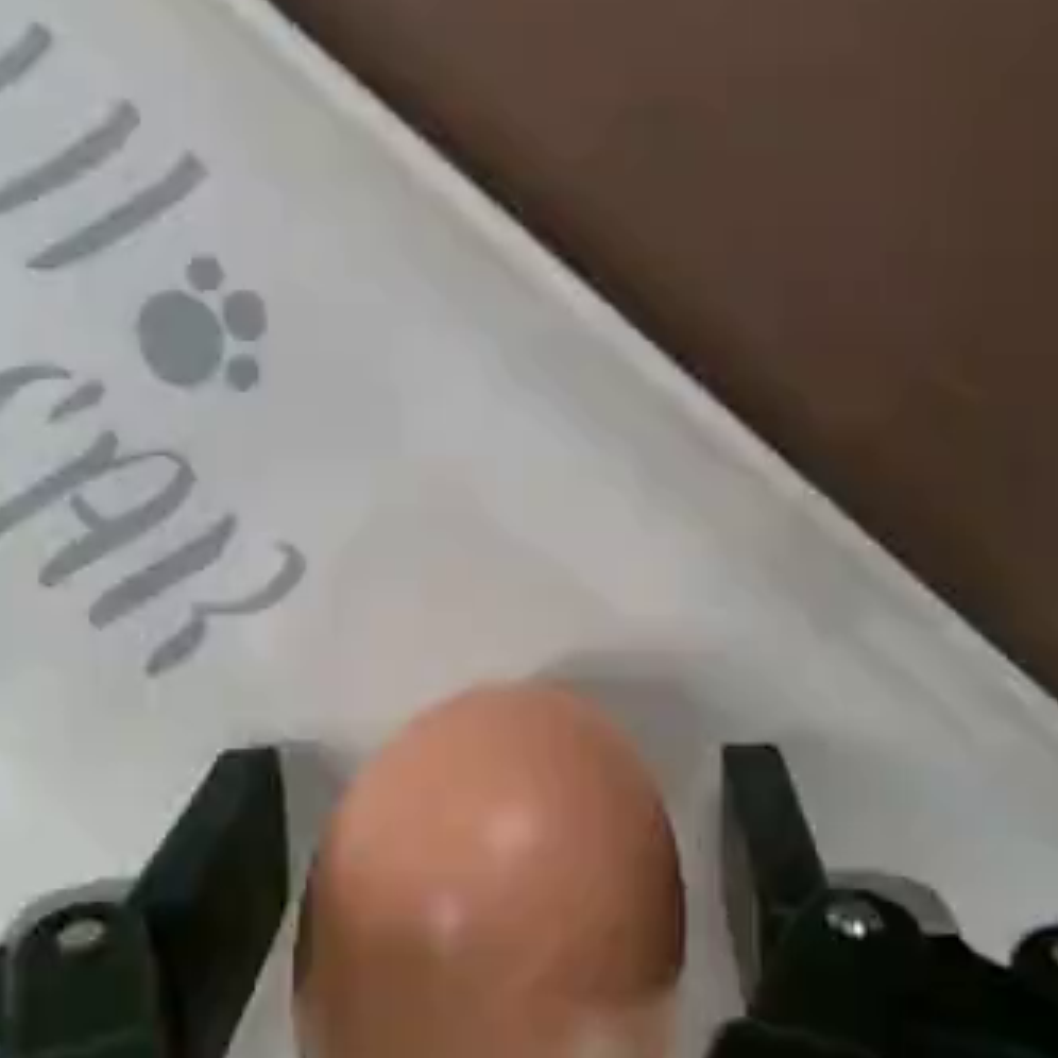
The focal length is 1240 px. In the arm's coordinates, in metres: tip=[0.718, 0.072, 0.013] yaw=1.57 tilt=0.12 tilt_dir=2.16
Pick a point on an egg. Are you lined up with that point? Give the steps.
Egg: pixel (492, 877)
Where the gripper would land: (510, 791)
Offset right in the picture ≈ -0.003 m
Offset up in the picture ≈ 0.003 m
Picture right, in the arm's axes = (cos(yaw), sin(yaw)) = (cos(1.57), sin(1.57)) = (0.001, 1.000)
Picture up, in the arm's axes = (-sin(yaw), cos(yaw)) = (-1.000, 0.001)
Move = offset right · picture right + offset up · picture up = -0.003 · (0.001, 1.000) + 0.003 · (-1.000, 0.001) = (-0.003, -0.003) m
Goal = tip + move = (0.718, 0.072) + (-0.003, -0.003) = (0.715, 0.069) m
Length of the move = √((-0.003)² + (-0.003)²) = 0.004 m
Lined up (within 0.02 m)? 0.004 < 0.02, so yes
